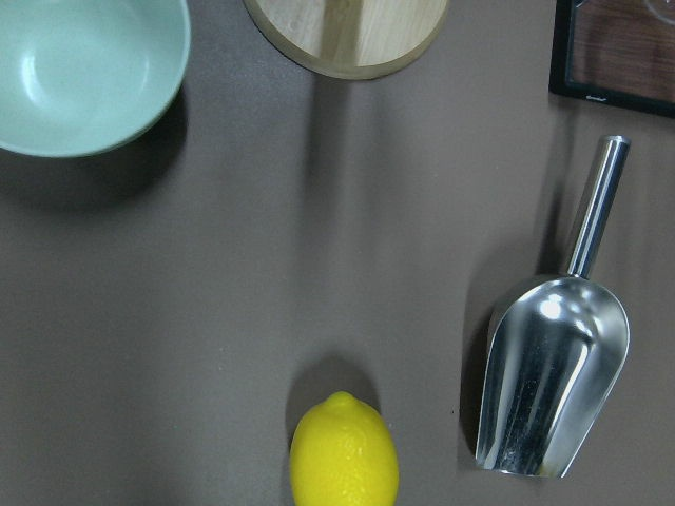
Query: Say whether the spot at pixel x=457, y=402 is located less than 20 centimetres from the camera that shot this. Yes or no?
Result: no
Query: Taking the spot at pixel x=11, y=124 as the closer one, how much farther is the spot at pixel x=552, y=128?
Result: 10.2 centimetres
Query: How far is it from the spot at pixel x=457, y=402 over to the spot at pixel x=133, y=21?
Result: 32.6 centimetres
